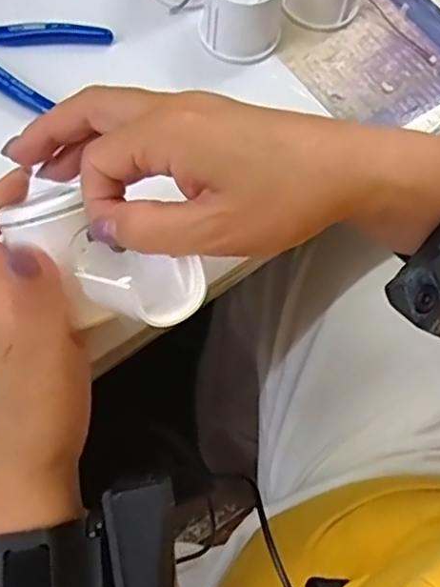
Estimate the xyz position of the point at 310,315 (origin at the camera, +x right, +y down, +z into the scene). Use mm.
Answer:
(77, 18, 516)

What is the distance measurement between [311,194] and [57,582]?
19.5 centimetres

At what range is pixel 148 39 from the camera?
421mm

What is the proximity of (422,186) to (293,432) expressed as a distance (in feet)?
1.041

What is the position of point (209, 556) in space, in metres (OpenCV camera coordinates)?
(-0.008, 0.199, 0.481)

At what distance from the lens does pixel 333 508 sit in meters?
0.402

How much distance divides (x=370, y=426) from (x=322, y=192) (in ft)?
1.023

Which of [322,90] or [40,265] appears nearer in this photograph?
[40,265]

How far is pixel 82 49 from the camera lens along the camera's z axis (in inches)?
16.20

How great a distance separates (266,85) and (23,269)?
24.5 centimetres

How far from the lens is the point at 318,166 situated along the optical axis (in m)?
0.223

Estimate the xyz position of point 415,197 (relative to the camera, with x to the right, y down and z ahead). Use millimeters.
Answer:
(77, -38, 235)

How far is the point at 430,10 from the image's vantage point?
0.442 meters

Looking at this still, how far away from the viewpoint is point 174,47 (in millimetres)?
421

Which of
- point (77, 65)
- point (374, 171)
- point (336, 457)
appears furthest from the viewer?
point (336, 457)

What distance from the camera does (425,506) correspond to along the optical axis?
15.15 inches

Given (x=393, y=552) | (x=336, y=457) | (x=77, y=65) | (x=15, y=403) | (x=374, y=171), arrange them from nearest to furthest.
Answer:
(x=374, y=171), (x=15, y=403), (x=393, y=552), (x=77, y=65), (x=336, y=457)

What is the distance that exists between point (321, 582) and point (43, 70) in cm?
35.4

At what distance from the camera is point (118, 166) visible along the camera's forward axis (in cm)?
24.0

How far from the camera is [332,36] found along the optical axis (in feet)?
1.410

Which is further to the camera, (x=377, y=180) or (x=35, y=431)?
(x=35, y=431)

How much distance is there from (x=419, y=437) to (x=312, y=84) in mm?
267

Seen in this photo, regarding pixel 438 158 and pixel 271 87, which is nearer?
pixel 438 158
